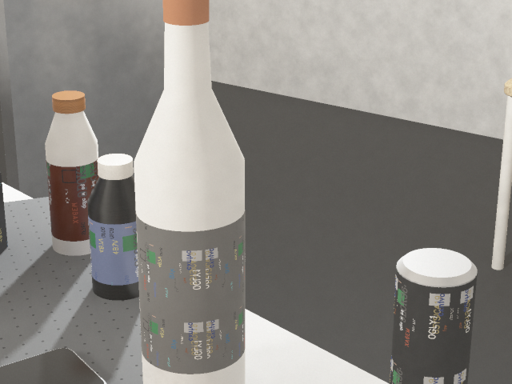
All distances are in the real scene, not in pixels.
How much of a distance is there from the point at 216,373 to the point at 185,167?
0.516 feet

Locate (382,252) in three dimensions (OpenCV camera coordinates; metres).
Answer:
(0.315, 0.150, 2.720)

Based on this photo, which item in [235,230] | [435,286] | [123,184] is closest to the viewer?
[435,286]

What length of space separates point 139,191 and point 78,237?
0.31 meters

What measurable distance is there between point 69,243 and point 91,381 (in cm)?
24.2

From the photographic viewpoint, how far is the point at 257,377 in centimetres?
84.3

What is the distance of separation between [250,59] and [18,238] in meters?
2.96

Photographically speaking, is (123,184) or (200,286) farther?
(123,184)

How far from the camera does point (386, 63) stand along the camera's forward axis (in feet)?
12.02

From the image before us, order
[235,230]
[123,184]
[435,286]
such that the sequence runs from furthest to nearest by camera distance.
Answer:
[123,184] > [235,230] > [435,286]

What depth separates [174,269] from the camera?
2.431 ft

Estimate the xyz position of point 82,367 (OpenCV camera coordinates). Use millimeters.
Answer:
(-133, 135, 839)

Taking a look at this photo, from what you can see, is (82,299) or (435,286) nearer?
(435,286)

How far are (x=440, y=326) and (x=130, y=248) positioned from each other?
0.33 meters

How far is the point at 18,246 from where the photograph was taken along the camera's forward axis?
41.82 inches

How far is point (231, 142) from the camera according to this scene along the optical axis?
736mm

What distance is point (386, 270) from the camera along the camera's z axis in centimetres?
262.5

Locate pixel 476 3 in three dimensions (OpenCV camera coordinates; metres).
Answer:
(0.687, -0.588, 3.414)

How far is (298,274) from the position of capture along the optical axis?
2604 millimetres

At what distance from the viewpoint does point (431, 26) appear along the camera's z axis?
138.83 inches

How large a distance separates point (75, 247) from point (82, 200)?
0.05 metres

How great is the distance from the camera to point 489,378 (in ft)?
7.14

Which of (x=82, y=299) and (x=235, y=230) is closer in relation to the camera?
(x=235, y=230)
